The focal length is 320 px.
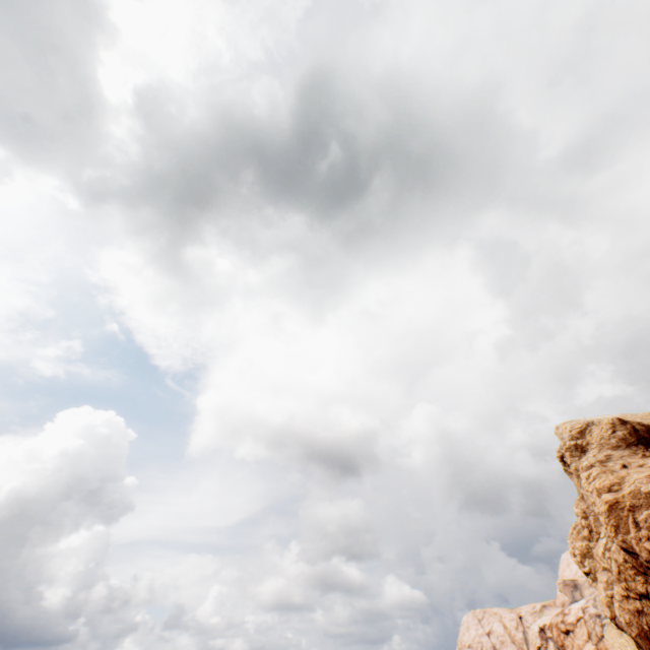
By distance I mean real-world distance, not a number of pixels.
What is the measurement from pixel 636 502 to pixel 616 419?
552 inches

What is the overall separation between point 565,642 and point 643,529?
88.6 meters

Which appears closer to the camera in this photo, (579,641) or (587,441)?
(587,441)

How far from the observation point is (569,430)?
38.9 m

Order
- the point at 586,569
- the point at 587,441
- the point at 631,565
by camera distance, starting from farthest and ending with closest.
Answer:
the point at 587,441
the point at 586,569
the point at 631,565

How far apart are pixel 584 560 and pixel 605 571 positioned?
2722 millimetres

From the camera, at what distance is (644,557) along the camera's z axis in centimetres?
2314

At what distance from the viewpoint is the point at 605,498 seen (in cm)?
2600

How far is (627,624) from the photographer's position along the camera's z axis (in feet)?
78.9

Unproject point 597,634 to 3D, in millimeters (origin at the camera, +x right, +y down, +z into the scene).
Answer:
(61199, 69405, 72938)

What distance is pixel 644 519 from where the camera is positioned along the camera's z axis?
2359 cm

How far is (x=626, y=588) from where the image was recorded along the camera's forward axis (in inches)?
954

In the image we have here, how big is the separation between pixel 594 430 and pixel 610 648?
200ft

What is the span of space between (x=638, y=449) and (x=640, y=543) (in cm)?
1382

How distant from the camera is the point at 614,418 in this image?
116ft

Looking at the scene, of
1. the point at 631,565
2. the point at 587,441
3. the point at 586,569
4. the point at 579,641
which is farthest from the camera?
the point at 579,641

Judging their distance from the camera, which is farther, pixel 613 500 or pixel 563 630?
pixel 563 630

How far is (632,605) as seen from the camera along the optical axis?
2388 centimetres

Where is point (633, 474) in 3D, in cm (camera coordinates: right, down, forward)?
(2706, 1315, 2853)

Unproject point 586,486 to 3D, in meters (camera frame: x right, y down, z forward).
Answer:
(25.44, 15.76, 31.61)

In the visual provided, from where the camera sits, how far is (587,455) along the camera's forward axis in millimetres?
35906

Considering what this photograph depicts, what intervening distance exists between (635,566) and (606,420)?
54.2ft

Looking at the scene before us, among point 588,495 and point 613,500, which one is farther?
point 588,495
